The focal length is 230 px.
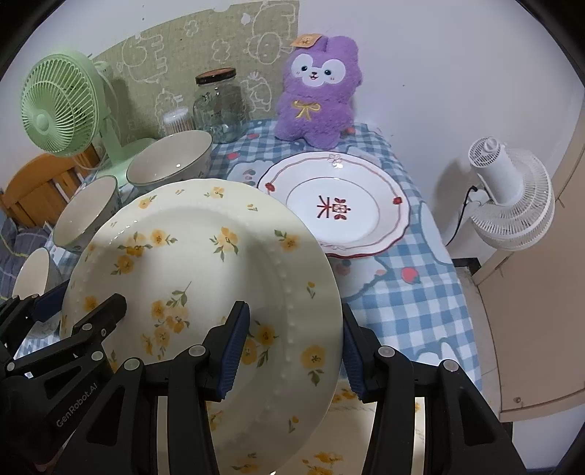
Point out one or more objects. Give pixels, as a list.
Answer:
- white fan (508, 197)

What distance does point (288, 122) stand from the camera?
33.1 cm

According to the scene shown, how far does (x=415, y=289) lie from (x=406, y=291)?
0.012 meters

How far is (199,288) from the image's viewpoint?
13.6 centimetres

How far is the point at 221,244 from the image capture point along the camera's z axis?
139mm

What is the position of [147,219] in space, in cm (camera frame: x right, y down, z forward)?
(-10.4, -2.4, 14.0)

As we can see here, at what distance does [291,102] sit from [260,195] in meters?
0.271

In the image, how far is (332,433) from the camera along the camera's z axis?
0.129 meters

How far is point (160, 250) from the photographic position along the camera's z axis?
5.66 inches

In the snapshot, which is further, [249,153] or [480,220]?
[480,220]

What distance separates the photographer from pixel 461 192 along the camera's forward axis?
1.897ft

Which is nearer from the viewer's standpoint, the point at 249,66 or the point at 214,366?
the point at 214,366

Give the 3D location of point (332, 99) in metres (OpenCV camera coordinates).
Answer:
(0.065, -0.239, 0.291)

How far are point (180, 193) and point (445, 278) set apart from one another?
0.273 meters

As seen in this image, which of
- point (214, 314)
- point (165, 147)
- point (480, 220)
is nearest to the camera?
point (214, 314)

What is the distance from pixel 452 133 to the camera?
41.3 cm

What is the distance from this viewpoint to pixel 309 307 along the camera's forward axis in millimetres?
100

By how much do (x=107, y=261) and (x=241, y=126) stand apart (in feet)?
1.118
